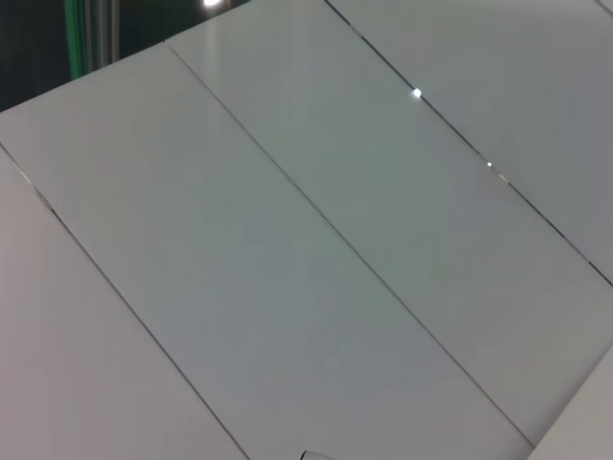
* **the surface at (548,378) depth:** 1054 mm
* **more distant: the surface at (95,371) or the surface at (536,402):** The surface at (536,402)
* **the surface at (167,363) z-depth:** 910 mm
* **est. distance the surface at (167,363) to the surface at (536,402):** 641 mm
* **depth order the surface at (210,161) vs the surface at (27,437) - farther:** The surface at (210,161)
